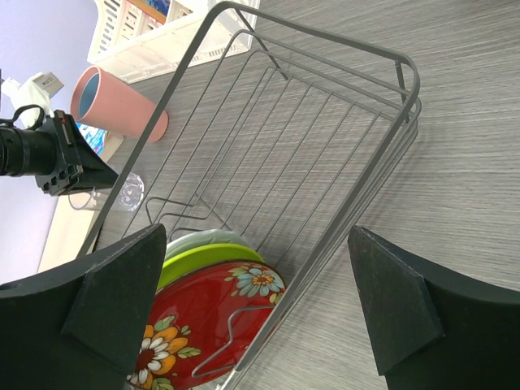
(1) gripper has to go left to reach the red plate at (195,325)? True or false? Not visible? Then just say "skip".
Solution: True
